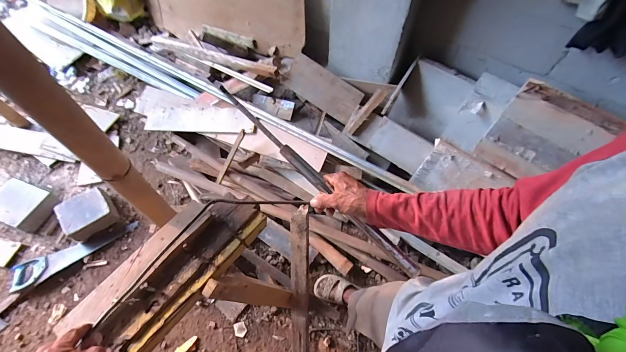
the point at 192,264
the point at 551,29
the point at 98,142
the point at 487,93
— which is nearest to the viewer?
the point at 98,142

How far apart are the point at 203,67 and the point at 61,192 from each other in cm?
109.9

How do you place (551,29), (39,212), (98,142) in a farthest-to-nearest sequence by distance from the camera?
(39,212) → (551,29) → (98,142)

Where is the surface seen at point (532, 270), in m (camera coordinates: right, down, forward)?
(0.164, 0.070, 0.215)

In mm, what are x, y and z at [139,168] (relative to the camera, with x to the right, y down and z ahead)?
(-1040, -44, 1732)

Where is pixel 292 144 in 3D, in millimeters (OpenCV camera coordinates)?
(-105, -160, 1473)

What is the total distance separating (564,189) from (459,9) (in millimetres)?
1177

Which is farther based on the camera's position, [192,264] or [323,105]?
[323,105]

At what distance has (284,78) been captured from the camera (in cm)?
163.8

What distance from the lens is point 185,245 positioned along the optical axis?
0.57 m

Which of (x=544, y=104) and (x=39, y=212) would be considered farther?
(x=39, y=212)

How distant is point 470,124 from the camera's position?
139.9cm

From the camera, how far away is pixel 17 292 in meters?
1.33

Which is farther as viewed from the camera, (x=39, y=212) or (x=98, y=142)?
(x=39, y=212)

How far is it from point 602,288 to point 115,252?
5.807ft

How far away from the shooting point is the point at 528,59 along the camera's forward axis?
1215mm

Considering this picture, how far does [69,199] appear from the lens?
1.52 meters

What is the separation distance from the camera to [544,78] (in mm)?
1261

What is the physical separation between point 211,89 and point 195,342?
1.34 meters

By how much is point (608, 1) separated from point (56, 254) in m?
2.42

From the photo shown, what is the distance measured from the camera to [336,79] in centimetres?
156.2

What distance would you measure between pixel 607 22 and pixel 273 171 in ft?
4.55

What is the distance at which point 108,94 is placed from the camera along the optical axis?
2.10m
